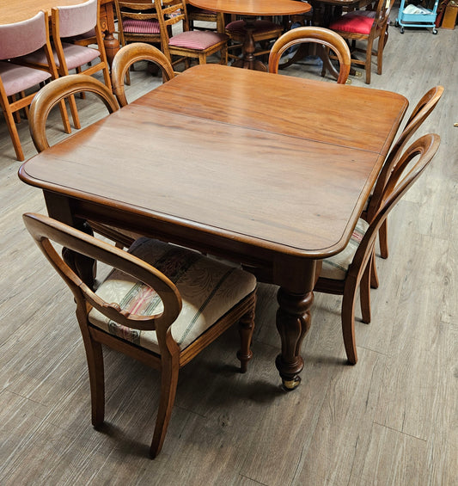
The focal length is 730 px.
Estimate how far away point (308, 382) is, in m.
2.37
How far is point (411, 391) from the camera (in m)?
2.34
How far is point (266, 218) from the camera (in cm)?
190.8
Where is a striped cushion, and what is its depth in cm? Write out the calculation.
Position in the image: (192, 286)
Endpoints: (90, 311), (255, 280)
Size in the image = √((255 - 90)² + (311 - 280)²) = 168 px
Real size ≈ 48.0 cm
Distance = focal length × real size / size in the image = 730 × 48.0 / 168 = 208.6 cm
